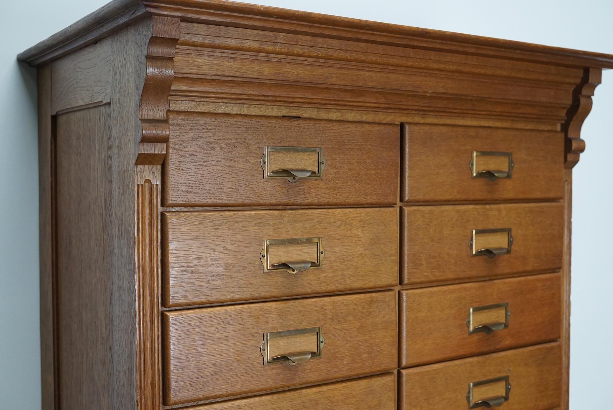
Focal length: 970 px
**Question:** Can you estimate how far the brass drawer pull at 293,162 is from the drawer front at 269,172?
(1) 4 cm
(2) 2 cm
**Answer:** 1

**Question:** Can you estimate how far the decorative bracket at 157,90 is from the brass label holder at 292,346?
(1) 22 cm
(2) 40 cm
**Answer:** 2

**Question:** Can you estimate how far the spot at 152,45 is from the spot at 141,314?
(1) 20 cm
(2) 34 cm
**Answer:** 2

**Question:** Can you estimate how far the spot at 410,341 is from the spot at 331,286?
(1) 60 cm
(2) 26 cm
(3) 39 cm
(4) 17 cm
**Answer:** 4

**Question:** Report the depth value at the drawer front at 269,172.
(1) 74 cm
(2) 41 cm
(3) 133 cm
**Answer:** 3

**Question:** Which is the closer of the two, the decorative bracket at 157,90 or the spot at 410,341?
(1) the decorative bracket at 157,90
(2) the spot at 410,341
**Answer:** 1

